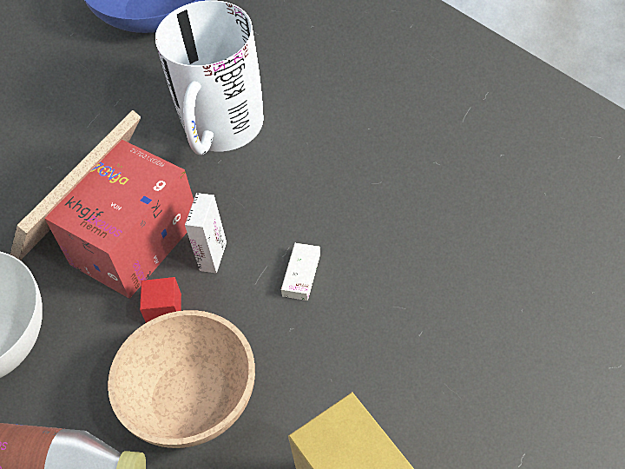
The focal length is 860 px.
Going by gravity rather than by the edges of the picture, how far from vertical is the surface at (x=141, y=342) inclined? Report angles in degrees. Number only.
15
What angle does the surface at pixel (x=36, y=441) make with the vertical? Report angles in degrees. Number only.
74
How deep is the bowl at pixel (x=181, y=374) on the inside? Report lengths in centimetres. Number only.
3.9
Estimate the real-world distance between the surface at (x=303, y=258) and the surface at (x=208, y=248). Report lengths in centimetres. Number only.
8.4
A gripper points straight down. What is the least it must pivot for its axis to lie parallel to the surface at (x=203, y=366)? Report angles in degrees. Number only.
89
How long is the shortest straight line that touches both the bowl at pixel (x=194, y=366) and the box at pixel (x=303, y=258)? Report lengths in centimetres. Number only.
6.5
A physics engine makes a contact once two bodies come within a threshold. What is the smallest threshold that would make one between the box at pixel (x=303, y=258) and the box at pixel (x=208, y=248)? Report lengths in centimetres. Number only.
6.4
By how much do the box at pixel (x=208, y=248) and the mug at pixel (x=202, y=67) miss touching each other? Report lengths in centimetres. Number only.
6.8
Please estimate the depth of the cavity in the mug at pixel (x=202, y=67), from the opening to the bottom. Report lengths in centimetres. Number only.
11.1
